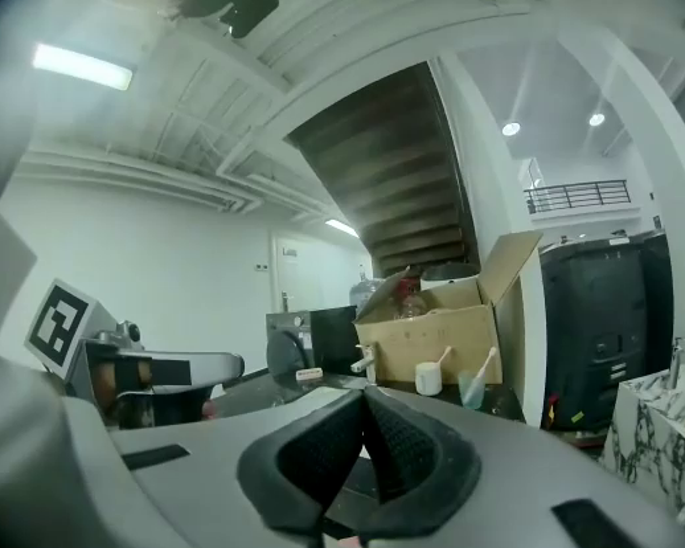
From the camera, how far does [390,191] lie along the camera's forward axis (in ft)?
6.367

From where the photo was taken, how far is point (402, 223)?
90.63 inches

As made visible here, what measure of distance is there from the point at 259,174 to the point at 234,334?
188.2 cm

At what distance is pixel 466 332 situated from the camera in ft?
1.770

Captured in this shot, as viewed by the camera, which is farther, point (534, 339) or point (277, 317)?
point (277, 317)

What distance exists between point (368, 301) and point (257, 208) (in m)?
2.761

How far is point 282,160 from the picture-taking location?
189.9 centimetres

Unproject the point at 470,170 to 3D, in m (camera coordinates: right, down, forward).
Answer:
(1.059, -0.908, 1.396)

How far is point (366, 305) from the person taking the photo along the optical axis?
78.9 centimetres

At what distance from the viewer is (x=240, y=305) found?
2424 mm

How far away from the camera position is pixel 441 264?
8.130ft

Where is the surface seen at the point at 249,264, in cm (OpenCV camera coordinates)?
(-128.2, -14.4, 265.5)

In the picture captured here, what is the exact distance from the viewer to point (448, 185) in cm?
175.9

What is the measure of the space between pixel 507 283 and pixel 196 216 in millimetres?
2881

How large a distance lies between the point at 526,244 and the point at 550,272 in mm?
500

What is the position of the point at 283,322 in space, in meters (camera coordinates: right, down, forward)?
(-0.440, 0.353, 1.437)

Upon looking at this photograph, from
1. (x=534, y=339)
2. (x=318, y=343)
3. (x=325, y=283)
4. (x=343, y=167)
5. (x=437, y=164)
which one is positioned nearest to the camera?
(x=534, y=339)

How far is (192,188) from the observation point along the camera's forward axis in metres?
1.833

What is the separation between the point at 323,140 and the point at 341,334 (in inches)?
68.45

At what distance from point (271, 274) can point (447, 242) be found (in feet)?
8.056

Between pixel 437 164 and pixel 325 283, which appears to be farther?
pixel 325 283

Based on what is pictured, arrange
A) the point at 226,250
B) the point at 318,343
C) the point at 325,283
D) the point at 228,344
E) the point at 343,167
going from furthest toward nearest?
1. the point at 325,283
2. the point at 226,250
3. the point at 228,344
4. the point at 343,167
5. the point at 318,343

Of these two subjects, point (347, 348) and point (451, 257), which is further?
point (451, 257)
